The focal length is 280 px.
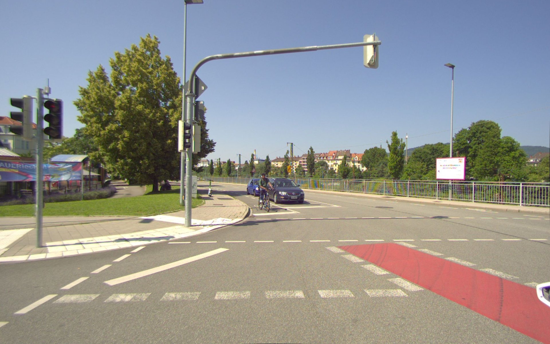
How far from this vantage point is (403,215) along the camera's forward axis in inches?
429

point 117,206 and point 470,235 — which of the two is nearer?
point 470,235

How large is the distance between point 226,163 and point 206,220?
200 ft

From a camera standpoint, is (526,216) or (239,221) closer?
(239,221)

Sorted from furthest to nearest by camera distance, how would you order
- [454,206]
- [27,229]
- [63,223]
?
[454,206], [63,223], [27,229]

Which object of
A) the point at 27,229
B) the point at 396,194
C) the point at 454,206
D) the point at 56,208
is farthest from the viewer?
the point at 396,194

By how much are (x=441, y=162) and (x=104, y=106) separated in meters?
23.9

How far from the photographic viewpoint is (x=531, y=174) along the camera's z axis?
2957 inches

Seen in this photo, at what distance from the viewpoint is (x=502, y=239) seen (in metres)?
6.87

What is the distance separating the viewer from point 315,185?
3708 cm

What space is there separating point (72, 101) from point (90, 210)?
1547 cm

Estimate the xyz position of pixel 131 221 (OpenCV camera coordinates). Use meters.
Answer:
(-4.34, 1.36, 8.43)

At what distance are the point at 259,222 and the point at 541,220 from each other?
9.99 metres

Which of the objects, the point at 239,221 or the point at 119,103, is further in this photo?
the point at 119,103

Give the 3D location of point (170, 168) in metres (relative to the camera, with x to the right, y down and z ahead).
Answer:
(-8.61, -0.43, 22.78)

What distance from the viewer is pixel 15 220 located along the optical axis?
7.77 m

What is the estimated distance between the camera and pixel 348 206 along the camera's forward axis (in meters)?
13.9

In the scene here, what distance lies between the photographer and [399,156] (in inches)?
992

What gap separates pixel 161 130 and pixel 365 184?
60.8ft

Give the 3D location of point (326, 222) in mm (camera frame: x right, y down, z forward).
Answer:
(1643, 1531, 9273)

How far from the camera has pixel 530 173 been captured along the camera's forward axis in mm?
76113

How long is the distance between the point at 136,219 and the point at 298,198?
1000 cm

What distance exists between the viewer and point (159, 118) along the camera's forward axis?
68.2 feet
